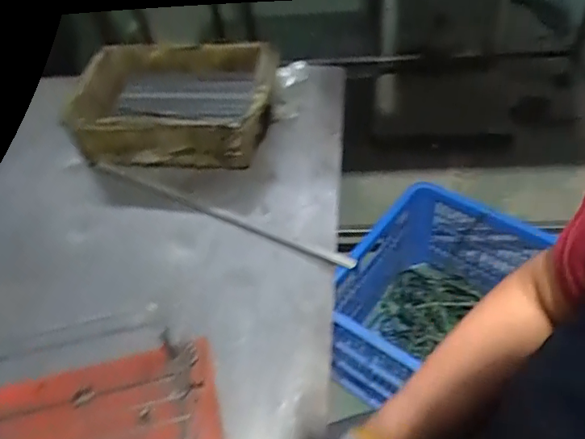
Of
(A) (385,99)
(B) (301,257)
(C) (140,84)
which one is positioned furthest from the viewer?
(A) (385,99)

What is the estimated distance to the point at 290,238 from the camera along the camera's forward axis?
1.903 ft

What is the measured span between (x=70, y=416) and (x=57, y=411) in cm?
1.3

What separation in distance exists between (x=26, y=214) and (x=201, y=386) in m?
0.38

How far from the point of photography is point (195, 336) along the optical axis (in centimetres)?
49.7

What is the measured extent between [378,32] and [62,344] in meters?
1.88

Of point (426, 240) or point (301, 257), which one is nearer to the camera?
point (301, 257)

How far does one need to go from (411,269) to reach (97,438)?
3.100ft

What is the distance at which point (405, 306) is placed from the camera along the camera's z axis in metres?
1.24

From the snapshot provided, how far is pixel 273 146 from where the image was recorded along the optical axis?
668mm

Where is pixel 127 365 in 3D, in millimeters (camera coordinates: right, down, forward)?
(-153, 135, 487)

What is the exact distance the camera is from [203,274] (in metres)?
0.55

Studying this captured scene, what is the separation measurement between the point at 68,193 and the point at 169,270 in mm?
233

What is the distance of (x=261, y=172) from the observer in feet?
2.12

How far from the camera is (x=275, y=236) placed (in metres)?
0.58

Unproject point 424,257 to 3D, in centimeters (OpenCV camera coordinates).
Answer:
(31.5, 9.1, 125.0)

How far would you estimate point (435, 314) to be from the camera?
1.21 m

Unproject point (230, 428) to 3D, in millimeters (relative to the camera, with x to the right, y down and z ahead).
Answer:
(-53, 178, 448)

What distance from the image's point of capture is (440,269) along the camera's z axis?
125.8 centimetres

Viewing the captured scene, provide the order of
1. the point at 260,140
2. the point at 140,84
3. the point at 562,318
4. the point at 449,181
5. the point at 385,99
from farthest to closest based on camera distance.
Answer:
the point at 385,99 → the point at 449,181 → the point at 140,84 → the point at 260,140 → the point at 562,318

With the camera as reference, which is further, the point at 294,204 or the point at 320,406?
the point at 294,204

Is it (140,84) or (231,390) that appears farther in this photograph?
(140,84)

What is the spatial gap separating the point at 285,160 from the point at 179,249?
0.17m
